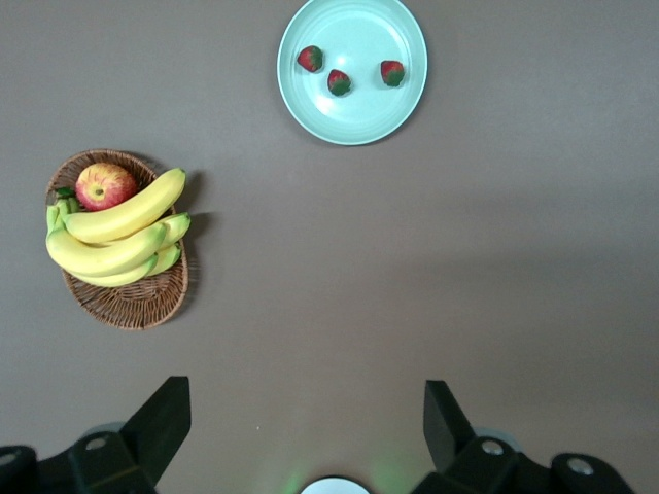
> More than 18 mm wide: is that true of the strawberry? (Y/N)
Y
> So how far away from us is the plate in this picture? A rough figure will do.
Approximately 557 mm
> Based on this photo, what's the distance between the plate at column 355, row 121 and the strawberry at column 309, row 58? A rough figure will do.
Approximately 103 mm
